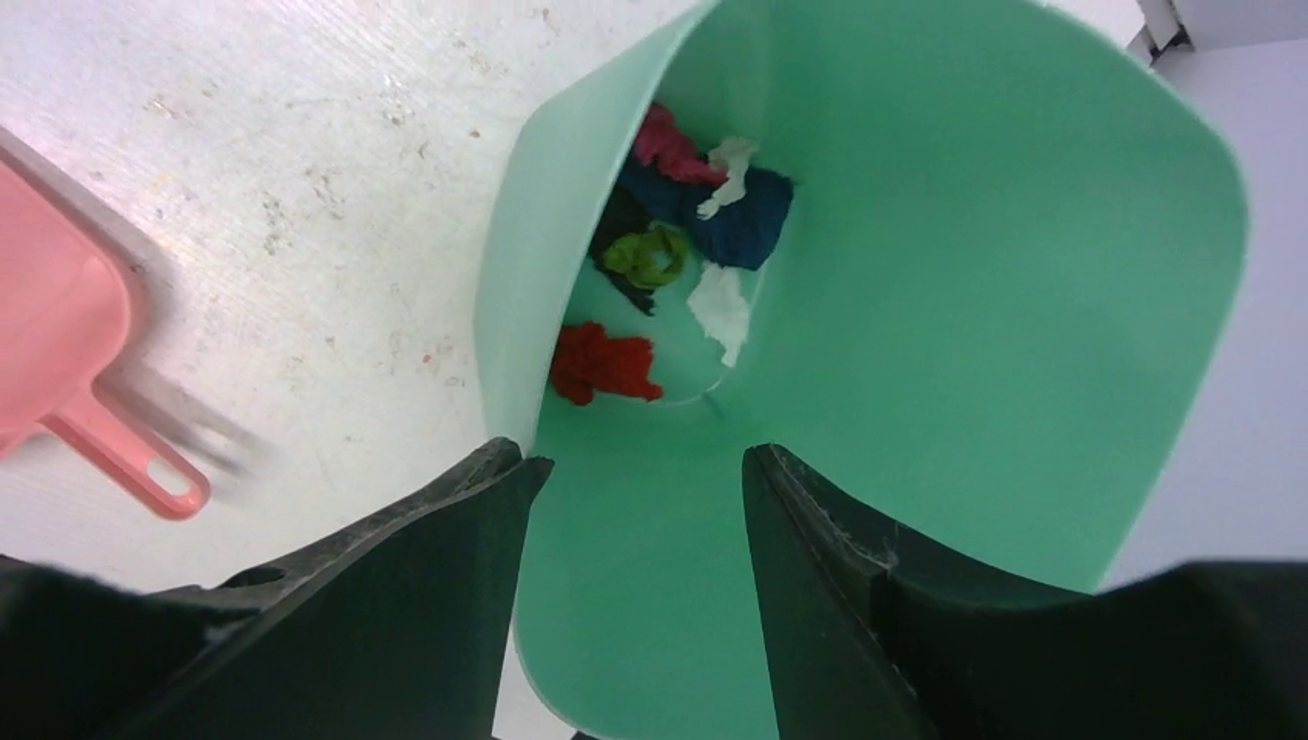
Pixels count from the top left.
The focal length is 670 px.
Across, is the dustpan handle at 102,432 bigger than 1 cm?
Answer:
Yes.
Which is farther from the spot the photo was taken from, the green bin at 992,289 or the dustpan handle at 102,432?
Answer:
That's the dustpan handle.
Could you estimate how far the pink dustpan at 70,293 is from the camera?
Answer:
About 33.2 cm.
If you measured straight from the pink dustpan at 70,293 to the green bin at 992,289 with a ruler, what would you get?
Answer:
Somewhere around 43.5 cm.
